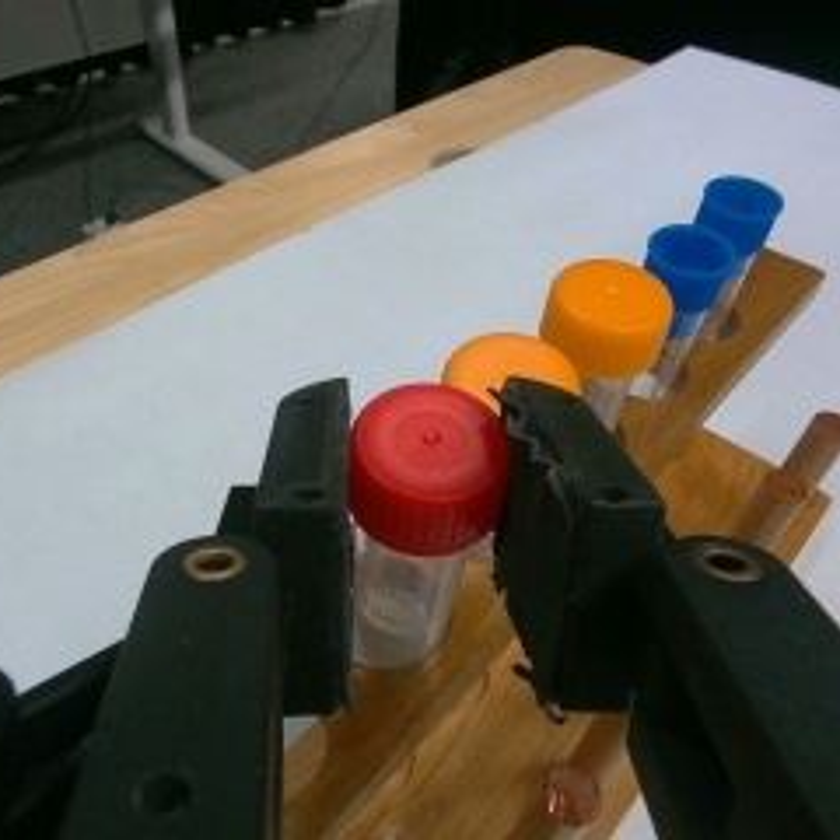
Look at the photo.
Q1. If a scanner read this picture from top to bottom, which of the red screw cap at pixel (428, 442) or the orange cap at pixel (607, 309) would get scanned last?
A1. The red screw cap.

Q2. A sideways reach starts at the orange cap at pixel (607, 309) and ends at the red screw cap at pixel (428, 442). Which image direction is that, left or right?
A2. Left.

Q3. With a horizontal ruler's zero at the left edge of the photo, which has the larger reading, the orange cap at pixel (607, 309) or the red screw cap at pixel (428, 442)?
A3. The orange cap.

